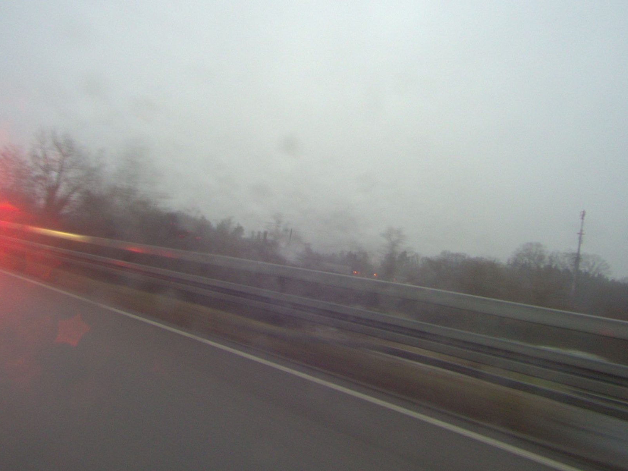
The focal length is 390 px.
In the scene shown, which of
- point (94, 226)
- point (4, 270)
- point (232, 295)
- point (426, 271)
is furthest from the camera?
point (94, 226)

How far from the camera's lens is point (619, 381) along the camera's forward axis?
120ft

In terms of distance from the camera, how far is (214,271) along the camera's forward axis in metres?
11.2

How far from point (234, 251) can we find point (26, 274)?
502cm

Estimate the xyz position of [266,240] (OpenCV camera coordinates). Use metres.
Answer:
(-1.32, 0.14, 10.54)

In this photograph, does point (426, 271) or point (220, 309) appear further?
point (220, 309)

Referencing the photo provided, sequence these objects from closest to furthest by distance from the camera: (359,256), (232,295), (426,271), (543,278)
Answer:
(426,271) → (232,295) → (359,256) → (543,278)

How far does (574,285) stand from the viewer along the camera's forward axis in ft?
95.2

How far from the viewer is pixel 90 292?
8.10 m

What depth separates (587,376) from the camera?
45050 millimetres

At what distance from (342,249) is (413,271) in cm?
562

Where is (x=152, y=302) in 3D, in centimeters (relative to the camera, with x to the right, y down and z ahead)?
(-342, 136, 802)

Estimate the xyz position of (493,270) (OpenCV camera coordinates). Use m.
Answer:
(17.75, 3.37, 39.06)

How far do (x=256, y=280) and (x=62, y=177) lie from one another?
3680cm

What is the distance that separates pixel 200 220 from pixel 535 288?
2601 cm

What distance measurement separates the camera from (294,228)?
10.2 meters

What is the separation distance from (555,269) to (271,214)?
90.0 feet

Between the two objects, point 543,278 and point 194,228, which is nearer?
point 194,228

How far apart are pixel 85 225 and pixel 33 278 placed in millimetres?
8059

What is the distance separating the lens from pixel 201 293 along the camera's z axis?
267 inches

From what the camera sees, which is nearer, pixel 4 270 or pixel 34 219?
pixel 4 270

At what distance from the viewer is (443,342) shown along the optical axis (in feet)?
175

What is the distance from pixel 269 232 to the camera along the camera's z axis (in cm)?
1050
